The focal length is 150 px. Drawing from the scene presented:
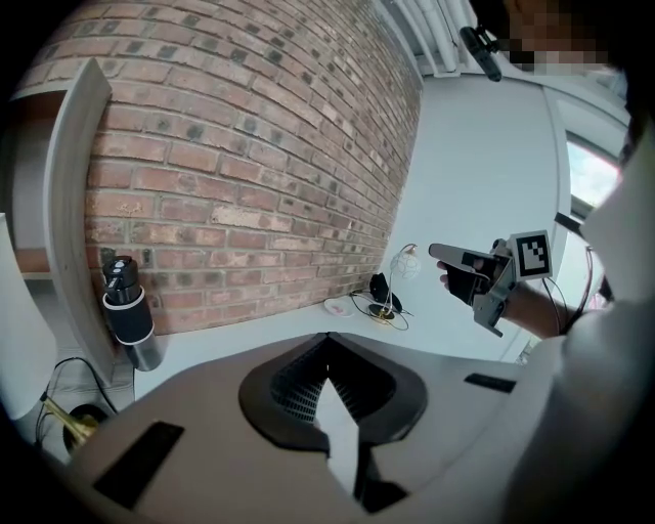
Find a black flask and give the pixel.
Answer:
(125, 306)

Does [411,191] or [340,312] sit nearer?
[340,312]

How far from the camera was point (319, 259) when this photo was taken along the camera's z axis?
64.6 cm

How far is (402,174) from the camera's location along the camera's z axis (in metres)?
0.93

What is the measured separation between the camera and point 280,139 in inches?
13.92

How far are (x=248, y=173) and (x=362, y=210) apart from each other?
1.809ft

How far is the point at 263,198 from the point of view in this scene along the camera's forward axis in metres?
0.39

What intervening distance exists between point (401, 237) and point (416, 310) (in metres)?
0.54

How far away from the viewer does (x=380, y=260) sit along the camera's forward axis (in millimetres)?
1127

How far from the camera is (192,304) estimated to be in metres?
0.34

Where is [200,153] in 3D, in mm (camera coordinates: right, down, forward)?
(-276, -234, 242)

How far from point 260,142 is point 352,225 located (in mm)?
515

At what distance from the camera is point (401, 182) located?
3.149ft

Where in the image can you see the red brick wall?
(256, 154)

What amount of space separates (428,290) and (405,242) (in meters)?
0.38

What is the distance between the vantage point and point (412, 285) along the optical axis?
3.300 feet

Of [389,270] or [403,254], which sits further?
[389,270]

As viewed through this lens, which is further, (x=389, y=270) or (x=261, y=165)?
(x=389, y=270)

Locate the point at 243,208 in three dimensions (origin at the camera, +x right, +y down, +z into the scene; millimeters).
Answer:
(-215, -133, 363)
